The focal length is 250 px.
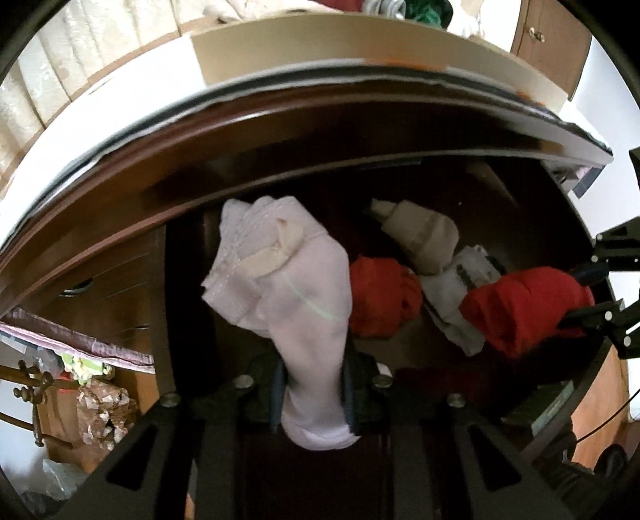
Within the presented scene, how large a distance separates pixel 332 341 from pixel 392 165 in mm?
243

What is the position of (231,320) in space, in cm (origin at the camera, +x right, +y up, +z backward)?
(-3.9, -2.2, -11.0)

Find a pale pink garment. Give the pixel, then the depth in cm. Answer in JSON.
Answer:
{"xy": [288, 276], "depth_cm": 9.4}

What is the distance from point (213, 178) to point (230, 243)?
34 millimetres

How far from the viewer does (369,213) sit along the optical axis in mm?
204

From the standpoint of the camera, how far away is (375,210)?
7.76 inches

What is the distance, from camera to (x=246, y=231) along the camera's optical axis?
0.336 ft

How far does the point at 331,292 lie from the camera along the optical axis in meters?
0.095

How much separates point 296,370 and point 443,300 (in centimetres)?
14.5

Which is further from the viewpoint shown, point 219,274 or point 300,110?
point 219,274

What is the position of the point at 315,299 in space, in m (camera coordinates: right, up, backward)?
(0.001, -0.010, -0.093)

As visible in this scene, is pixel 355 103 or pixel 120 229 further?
pixel 120 229

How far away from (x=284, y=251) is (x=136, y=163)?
74mm

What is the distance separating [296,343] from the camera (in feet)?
0.306

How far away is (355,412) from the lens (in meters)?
0.069

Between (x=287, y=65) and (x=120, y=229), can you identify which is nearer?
(x=287, y=65)

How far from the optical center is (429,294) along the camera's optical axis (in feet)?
0.610

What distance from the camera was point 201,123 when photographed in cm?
7.3
